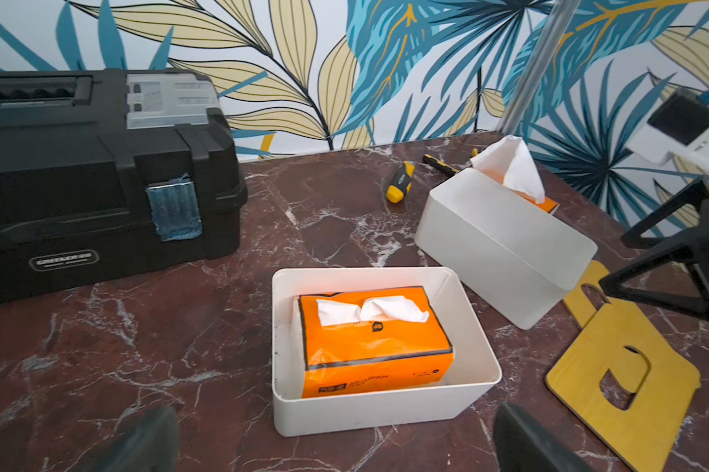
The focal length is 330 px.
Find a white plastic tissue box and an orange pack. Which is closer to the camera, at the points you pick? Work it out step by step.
White plastic tissue box: pixel (465, 236), depth: about 46.8 cm
Orange pack: pixel (392, 353), depth: about 32.0 cm
Compare the depths: 32.0 < 46.8
Closer to the camera: orange pack
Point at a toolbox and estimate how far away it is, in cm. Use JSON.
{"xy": [40, 183], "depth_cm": 30.7}
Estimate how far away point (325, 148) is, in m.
0.739
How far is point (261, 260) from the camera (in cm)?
48.1
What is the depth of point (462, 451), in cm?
34.6
